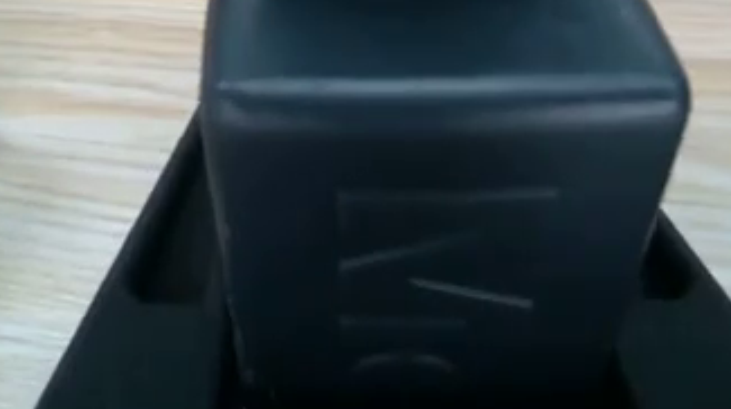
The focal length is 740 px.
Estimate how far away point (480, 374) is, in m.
0.071
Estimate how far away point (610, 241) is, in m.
0.061
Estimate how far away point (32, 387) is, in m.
0.154
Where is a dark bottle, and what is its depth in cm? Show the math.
Location: (446, 84)
Opposite edges: (203, 64), (678, 64)
Apparent size = 678 − 203 = 475 px
Actual size ≈ 3.7 cm
Depth = focal length × actual size ÷ apparent size = 740 × 3.7 ÷ 475 = 5.8 cm
